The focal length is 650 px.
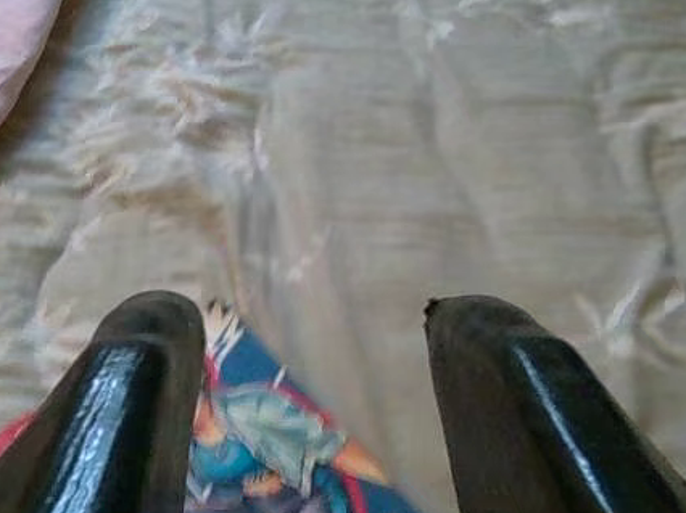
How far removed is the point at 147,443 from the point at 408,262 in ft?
1.21

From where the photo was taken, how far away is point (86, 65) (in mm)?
544

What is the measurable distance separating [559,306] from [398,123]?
20.1cm

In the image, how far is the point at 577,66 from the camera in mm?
595

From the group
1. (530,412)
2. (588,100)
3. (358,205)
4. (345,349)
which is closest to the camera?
(530,412)

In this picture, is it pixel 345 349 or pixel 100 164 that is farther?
pixel 100 164

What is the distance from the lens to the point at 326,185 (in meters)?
0.47

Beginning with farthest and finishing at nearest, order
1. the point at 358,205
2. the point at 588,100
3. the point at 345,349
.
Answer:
the point at 588,100
the point at 358,205
the point at 345,349

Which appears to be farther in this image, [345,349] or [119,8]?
[119,8]

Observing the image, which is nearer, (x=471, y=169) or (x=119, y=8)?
(x=471, y=169)

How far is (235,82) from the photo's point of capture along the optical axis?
54.4 centimetres

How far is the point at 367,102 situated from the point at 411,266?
0.18 meters

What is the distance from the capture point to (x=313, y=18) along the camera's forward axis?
2.030 ft

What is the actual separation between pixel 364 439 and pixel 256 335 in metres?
0.09

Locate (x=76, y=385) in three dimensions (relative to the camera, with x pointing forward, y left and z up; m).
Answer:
(0.065, 0.028, -0.014)

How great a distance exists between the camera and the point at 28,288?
1.279 ft

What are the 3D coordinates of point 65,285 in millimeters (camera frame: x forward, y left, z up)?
(393, 175, -18)

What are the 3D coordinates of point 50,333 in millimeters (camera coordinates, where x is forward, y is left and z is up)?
(367, 173, -46)

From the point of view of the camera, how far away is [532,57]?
0.60 metres

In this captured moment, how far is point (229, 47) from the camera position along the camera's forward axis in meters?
0.58

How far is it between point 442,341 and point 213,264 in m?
0.33

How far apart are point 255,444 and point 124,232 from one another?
0.19 meters

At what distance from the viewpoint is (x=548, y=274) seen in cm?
42.7
